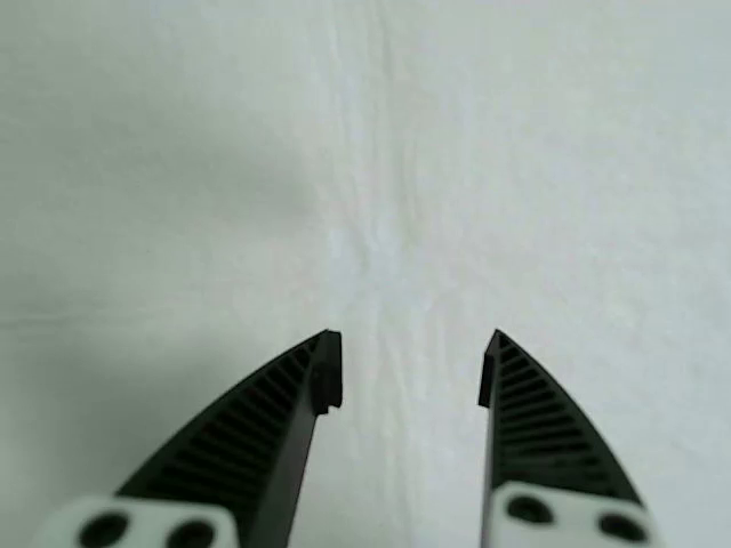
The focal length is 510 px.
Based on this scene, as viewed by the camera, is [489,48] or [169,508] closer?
[169,508]

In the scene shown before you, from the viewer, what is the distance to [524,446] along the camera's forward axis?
0.300 feet

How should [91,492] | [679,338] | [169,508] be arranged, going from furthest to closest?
1. [91,492]
2. [679,338]
3. [169,508]

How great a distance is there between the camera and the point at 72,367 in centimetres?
20.7

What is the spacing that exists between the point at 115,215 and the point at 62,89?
0.145ft

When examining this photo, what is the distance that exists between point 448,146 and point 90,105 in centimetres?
12.1

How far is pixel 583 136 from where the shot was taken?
173 mm

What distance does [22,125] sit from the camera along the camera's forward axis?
0.176m

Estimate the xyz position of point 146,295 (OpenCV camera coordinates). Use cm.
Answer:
(-8.3, 0.8, 19.6)

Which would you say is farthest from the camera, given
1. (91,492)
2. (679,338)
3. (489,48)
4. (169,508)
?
(91,492)

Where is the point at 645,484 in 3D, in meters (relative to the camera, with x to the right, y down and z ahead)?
(0.117, 0.088, 0.216)

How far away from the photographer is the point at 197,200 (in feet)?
0.602

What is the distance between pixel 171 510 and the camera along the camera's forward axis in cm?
7.5

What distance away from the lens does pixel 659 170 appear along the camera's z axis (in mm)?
176

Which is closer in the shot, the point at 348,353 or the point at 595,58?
the point at 595,58

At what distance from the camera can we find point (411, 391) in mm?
206

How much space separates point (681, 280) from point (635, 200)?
0.036 metres

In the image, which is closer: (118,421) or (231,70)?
(231,70)

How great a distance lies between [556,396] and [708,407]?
0.466 ft

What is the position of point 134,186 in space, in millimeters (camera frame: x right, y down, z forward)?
(-81, -31, 183)

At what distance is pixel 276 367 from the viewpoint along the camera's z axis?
11.5 cm

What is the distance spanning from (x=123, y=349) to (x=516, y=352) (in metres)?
0.155

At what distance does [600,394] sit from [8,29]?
24.7 centimetres
